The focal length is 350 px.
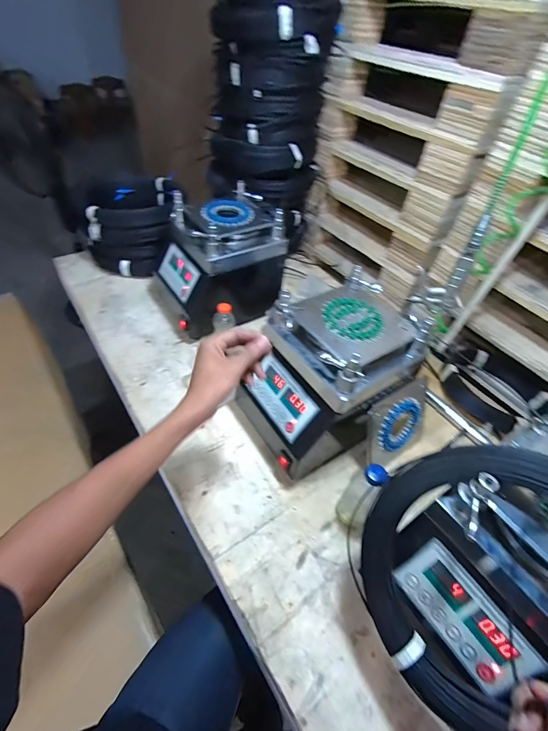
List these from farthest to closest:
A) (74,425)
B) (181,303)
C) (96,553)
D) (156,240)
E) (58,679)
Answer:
(74,425) > (156,240) > (181,303) > (96,553) > (58,679)

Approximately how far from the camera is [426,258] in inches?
38.82

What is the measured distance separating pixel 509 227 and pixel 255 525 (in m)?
0.815

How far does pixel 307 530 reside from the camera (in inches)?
24.56

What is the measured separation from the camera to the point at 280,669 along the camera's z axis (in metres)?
0.495

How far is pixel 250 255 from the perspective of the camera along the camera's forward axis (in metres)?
0.836

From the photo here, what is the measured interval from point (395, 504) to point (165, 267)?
77.3 cm

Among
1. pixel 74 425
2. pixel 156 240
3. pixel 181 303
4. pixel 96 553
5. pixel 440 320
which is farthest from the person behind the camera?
pixel 74 425

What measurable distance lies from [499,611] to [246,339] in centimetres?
44.9

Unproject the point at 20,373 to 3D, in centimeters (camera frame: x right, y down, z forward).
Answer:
(-80.8, 2.5, 110.1)

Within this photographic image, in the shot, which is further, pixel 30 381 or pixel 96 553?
pixel 30 381

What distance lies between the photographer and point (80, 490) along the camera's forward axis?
376 mm

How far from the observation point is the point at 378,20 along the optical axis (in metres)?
0.916

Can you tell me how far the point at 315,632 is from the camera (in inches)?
20.64

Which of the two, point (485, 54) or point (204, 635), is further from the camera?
point (485, 54)

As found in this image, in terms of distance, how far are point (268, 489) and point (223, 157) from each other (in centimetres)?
98.5

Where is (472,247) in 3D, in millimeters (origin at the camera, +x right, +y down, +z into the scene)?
(315, -187, 548)

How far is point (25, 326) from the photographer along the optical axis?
1.122 metres

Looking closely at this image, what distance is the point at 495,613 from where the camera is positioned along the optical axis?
0.405 m

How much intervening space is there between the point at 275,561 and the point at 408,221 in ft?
3.135

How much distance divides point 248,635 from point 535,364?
87.5 cm

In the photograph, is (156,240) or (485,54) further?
(156,240)

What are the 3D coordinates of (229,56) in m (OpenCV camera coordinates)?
(-0.120, -0.824, 0.923)
